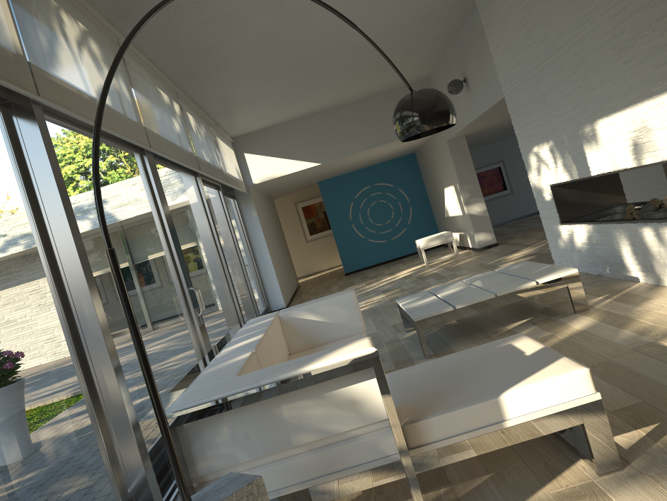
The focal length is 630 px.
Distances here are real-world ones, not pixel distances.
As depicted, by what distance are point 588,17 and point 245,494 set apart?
407 cm

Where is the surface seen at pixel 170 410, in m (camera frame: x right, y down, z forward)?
(-0.57, 0.56, 2.21)

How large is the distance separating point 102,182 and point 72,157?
0.38 meters

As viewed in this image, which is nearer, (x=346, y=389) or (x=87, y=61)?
(x=346, y=389)

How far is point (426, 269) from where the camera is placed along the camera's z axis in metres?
10.3

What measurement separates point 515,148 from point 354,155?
19.5 feet

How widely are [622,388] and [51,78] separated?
3174mm

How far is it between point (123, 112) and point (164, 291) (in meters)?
1.29

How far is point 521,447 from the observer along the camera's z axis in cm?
260

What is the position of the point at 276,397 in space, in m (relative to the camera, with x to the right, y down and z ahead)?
(-0.20, 0.50, 2.16)

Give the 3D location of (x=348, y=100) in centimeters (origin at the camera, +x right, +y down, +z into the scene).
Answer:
(25, -249, 1037)

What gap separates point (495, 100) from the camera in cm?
745

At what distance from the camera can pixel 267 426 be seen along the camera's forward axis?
217cm

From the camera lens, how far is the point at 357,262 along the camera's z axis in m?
14.1

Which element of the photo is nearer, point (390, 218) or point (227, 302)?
point (227, 302)

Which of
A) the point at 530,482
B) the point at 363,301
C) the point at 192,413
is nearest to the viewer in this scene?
the point at 192,413

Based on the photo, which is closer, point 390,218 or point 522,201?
point 390,218

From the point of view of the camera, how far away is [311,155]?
10.6 metres

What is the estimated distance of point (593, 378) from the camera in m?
3.12

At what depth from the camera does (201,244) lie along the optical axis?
598 cm

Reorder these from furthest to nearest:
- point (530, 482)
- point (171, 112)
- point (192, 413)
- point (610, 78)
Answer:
point (171, 112) → point (610, 78) → point (530, 482) → point (192, 413)

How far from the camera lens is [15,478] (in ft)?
7.21

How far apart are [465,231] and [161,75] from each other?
6.80 m
